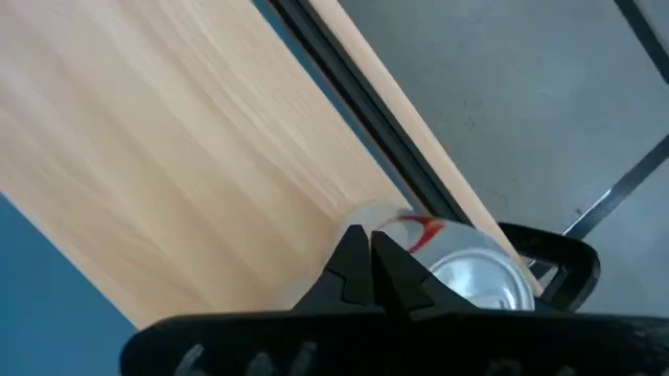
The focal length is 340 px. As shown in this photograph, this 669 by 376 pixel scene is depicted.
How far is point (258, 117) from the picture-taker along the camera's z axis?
0.236 meters

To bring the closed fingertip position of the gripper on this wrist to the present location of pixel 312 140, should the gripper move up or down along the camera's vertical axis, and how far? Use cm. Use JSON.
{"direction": "up", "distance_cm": 5.4}

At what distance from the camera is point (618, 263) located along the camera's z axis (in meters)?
1.396

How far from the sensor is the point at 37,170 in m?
0.212

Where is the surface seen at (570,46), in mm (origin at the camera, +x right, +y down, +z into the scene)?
(913, -560, 1311)

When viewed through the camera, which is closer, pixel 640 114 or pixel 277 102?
pixel 277 102

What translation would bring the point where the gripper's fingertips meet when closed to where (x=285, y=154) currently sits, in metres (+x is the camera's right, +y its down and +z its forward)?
(-0.046, -0.044, 0.130)

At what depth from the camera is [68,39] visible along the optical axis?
0.212 metres

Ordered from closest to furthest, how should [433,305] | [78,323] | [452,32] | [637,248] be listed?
[433,305] → [78,323] → [452,32] → [637,248]

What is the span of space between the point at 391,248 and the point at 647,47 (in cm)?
188.6

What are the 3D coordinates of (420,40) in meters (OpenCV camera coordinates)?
(0.302, -0.536, 1.210)

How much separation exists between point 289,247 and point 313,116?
9.4cm

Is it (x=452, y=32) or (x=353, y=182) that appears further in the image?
(x=452, y=32)

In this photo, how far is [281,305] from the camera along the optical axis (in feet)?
0.790

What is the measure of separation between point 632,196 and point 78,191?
6.006 ft

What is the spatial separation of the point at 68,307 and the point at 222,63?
218 millimetres

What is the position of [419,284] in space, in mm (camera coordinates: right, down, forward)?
(17, 20, 70)

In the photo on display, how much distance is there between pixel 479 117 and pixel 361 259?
1319 millimetres

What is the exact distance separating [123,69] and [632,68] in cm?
181.2

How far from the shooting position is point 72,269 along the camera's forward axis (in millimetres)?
255

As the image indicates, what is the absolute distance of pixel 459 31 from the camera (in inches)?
48.68

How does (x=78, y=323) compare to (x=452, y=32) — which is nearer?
(x=78, y=323)

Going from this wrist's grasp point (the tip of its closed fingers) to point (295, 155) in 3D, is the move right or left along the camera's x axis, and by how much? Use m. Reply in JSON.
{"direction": "left", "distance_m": 0.040}

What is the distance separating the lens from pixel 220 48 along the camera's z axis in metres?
0.229

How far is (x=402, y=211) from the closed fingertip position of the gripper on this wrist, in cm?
14.7

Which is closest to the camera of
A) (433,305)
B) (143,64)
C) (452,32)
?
(433,305)

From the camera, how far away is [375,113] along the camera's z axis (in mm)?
262
